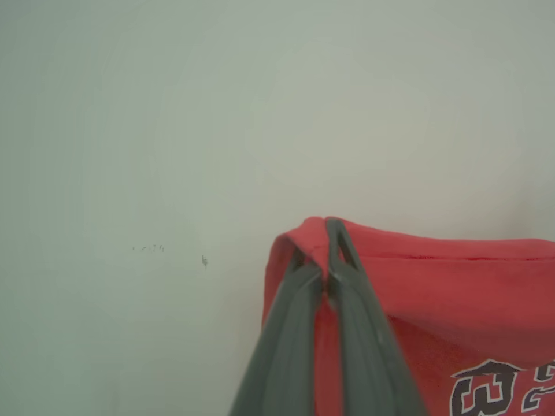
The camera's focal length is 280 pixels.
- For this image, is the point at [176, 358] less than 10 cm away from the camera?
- no
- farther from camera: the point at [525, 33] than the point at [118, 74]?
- yes
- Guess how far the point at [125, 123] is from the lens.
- roughly 18.4 cm
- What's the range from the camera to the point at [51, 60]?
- roughly 16.7 cm
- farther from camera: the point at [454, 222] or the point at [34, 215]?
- the point at [454, 222]
